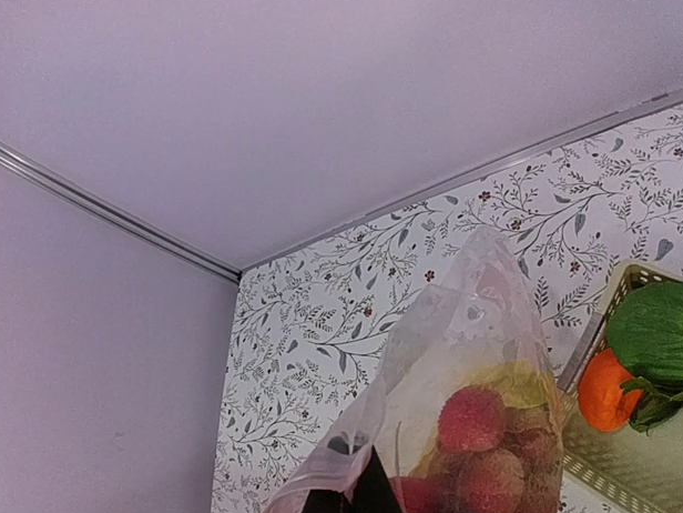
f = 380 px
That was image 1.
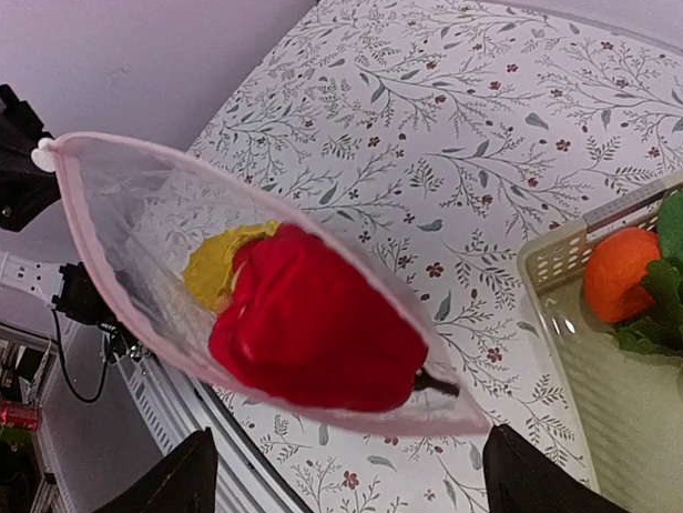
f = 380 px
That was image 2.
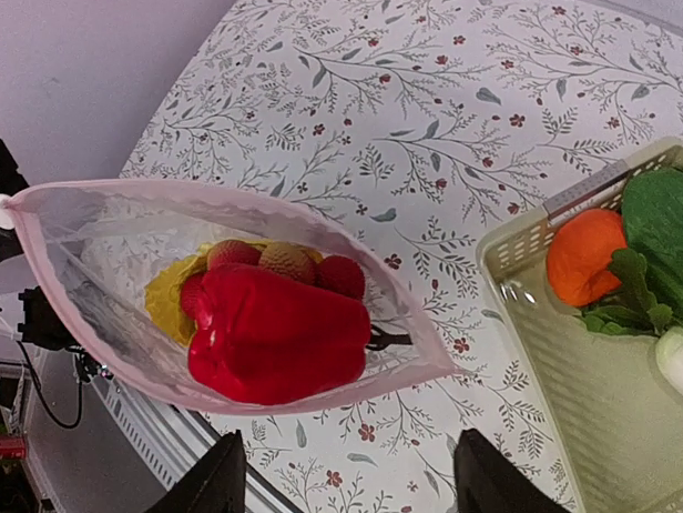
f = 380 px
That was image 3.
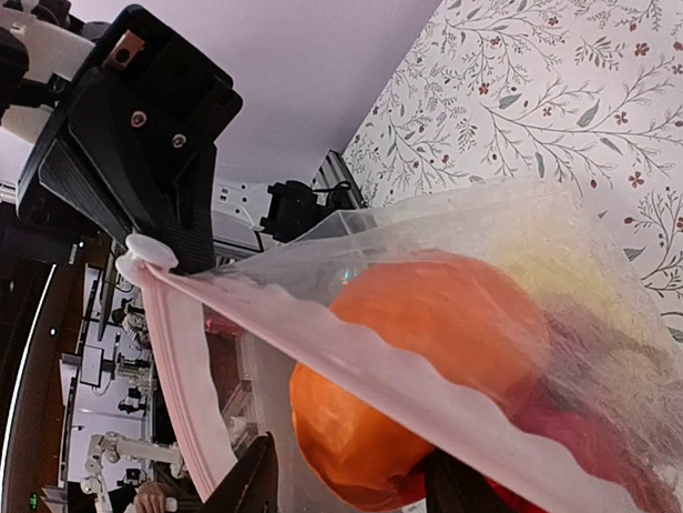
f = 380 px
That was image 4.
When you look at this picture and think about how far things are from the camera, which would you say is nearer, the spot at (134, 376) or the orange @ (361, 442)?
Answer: orange @ (361, 442)
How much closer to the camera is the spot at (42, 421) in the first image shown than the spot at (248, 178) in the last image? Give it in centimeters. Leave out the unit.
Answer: 25.9
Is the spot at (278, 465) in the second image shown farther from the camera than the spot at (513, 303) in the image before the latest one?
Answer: Yes
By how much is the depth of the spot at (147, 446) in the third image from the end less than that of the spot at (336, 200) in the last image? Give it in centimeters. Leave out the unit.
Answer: 18.0
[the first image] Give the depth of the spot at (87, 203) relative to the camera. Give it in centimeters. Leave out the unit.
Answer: 67.5
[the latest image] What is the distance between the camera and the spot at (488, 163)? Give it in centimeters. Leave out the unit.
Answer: 39.3
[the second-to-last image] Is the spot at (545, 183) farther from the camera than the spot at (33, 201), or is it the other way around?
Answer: spot at (545, 183)
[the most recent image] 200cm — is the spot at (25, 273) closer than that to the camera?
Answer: No
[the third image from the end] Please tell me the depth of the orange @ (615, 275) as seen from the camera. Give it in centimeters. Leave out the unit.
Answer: 22.7
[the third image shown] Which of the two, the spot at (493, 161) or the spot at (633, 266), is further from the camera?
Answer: spot at (493, 161)
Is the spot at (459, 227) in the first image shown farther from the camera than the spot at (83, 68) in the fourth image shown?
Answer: Yes
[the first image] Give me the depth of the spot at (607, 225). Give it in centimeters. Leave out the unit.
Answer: 38.9
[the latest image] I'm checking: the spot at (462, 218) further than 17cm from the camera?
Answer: Yes
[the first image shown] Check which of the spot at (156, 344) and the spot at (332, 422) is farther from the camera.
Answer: spot at (156, 344)
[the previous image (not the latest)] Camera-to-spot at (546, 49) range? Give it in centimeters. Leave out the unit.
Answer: 35.3
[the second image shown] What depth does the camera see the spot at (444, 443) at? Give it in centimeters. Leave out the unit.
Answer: 30.4
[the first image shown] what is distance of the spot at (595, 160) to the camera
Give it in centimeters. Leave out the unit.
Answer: 42.8
